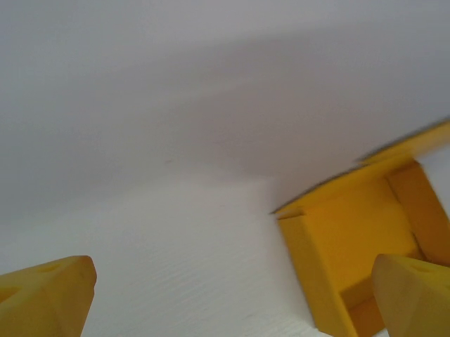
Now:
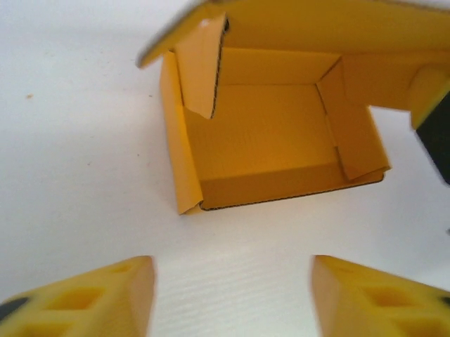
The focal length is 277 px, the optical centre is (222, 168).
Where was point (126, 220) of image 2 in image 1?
[260, 243]
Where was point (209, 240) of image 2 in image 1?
hidden
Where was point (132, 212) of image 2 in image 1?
[262, 237]
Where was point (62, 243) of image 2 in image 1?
[226, 269]
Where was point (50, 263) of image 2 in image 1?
[222, 285]
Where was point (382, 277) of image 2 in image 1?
on the gripper
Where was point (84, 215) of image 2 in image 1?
[233, 246]
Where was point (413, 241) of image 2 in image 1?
out of view
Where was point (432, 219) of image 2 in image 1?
out of view
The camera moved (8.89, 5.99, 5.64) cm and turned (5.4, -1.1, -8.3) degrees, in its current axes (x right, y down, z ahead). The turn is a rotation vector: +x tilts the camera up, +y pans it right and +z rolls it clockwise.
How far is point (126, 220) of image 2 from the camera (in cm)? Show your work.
In image 1: (260, 243)
Lens distortion: small
Without the rotation = (260, 243) rotated by (-5.4, 1.1, 8.3) degrees = (253, 277)
Disparity in x = 253 − 126 = 127 px
Pixels from centre = 253 − 222 = 31 px
Depth = (focal length × move right − pixels from centre × move ahead) ÷ disparity = (277 × 8.89 − 31 × 5.64) ÷ 127 = (2462.53 − 174.84) ÷ 127 = 2287.69 ÷ 127 = 18.0 cm
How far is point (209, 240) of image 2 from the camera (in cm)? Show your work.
In image 1: hidden, so can't triangulate
Depth by eye ≈ 19.3 cm
